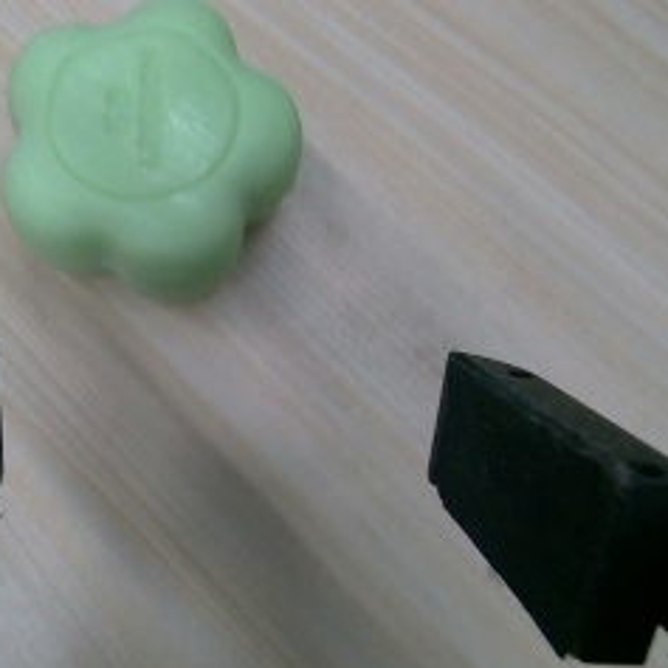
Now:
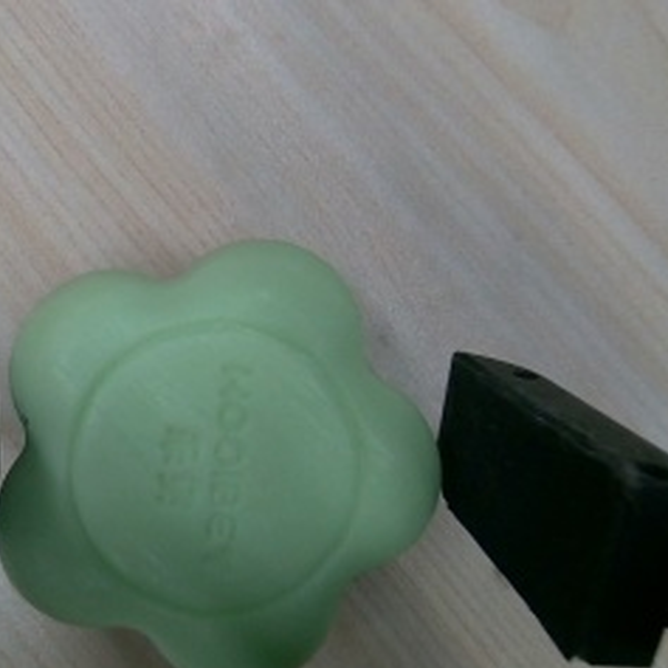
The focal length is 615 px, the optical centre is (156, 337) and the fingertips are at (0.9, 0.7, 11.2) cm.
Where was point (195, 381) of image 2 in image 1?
[123, 63]
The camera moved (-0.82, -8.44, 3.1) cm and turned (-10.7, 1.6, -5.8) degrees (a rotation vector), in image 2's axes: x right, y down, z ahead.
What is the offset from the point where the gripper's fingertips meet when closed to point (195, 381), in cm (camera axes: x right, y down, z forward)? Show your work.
Same point in image 1: (123, 63)
Lens distortion: small
With the camera's turn undone = (123, 63) rotated by (10.7, -1.6, 5.8) degrees = (138, -93)
Shift in y = -93 − 381 = -474 px
Pixels from centre = -93 − 337 = -430 px
Depth = (focal length × move down − pixels from centre × move ahead) ÷ shift = (615 × (-8.44) − (-430) × 3.1) ÷ (-474) = (-5190.6 − (-1333)) ÷ (-474) = -3857.6 ÷ (-474) = 8.1 cm
Right of the camera = (x − centre x) × depth ÷ focal length = (195 − 156) × 8.1 ÷ 615 = 0.5 cm
Down from the camera = (y − centre y) × depth ÷ focal length = (381 − 337) × 8.1 ÷ 615 = 0.6 cm
From the fingertips = (right, down, depth) − fingertips = (0.5, 0.6, 8.1) − (0.9, 0.7, 11.2) = (-0.4, -0.1, -3.1) cm
Between the fingers? maybe
